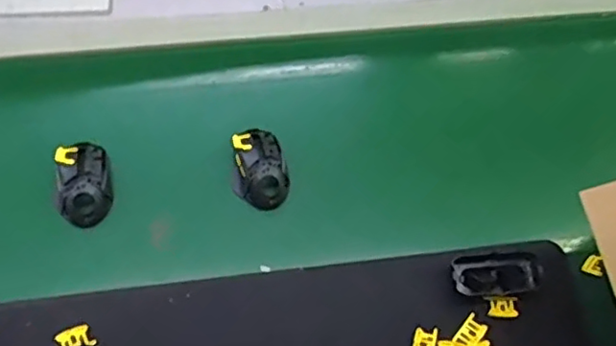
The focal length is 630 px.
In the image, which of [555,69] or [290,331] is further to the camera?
[555,69]

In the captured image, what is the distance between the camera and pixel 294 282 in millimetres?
794

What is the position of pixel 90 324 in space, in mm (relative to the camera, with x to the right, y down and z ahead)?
(-264, 185, 757)

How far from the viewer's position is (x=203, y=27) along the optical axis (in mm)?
1040

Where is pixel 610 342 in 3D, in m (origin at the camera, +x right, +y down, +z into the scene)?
(0.380, 0.213, 0.770)

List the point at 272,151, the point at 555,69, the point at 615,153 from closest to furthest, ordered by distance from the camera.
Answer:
1. the point at 272,151
2. the point at 555,69
3. the point at 615,153

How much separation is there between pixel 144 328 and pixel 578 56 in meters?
0.848

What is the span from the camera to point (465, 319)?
0.780 meters

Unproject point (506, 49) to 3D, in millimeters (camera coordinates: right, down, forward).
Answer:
(347, -215, 1108)

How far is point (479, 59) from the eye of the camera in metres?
1.136

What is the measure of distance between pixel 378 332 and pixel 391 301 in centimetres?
4.2

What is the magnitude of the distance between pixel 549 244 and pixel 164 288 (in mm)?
512

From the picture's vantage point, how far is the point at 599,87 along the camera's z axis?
1161mm

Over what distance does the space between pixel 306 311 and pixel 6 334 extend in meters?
0.361

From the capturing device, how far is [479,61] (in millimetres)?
1139

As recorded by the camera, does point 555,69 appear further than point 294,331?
Yes

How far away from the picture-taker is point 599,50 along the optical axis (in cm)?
109.6

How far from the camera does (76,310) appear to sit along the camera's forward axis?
77.5 cm

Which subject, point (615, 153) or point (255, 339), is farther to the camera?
point (615, 153)

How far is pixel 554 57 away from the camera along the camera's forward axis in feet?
3.645

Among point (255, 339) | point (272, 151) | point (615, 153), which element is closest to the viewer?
point (255, 339)

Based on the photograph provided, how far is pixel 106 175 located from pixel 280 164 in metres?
0.233

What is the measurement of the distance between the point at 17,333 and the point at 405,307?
474 mm
